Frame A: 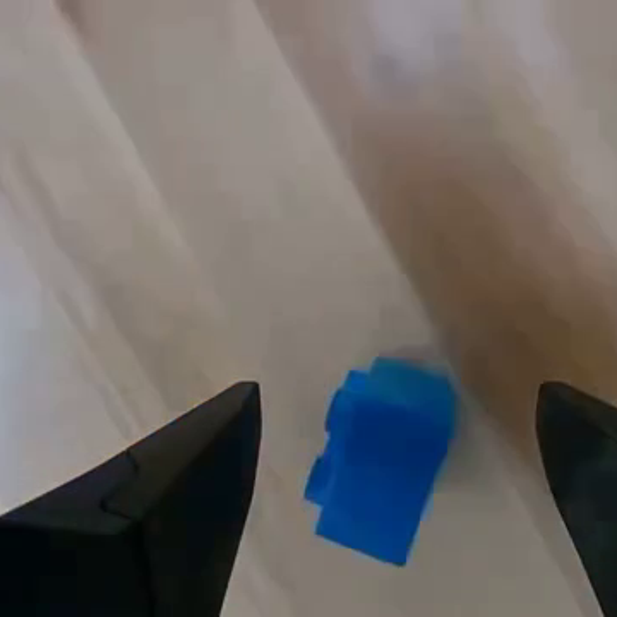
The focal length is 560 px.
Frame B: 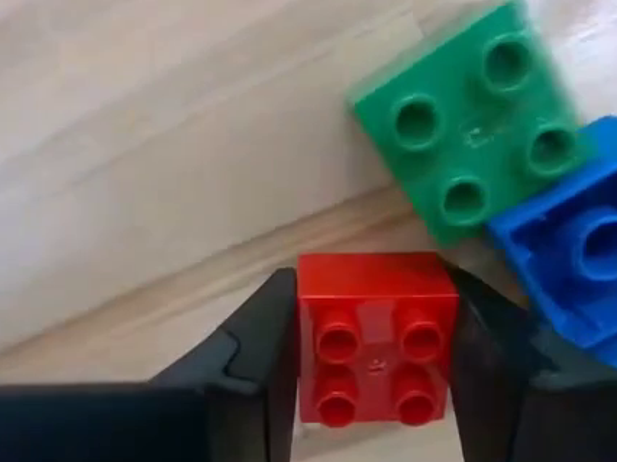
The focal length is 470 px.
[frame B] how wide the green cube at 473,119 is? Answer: ~3.2 cm
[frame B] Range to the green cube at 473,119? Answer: ~8.0 cm
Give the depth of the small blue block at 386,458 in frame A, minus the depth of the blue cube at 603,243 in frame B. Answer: 2.6 cm
